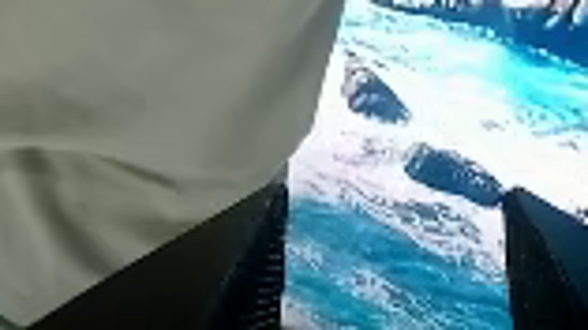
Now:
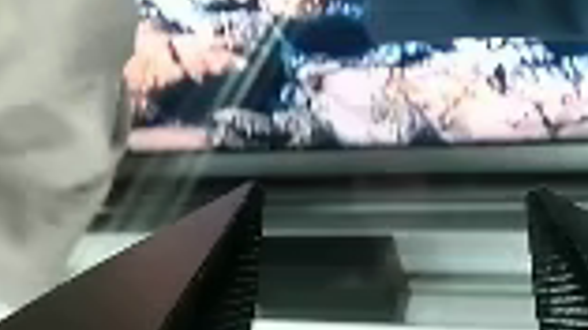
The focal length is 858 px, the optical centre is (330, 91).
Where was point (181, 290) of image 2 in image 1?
on the gripper
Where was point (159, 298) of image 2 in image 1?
on the gripper
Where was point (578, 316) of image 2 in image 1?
on the gripper
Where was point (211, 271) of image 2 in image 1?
on the gripper
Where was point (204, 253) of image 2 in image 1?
on the gripper
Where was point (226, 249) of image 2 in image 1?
on the gripper
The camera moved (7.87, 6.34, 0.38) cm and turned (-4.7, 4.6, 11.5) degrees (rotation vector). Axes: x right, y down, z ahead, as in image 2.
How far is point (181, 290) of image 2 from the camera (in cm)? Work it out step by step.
Match in image 1: it moves with the camera, so can't triangulate
Depth ≈ 12.9 cm
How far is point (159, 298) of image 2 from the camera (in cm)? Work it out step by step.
Match in image 1: it moves with the camera, so can't triangulate
Depth ≈ 12.3 cm
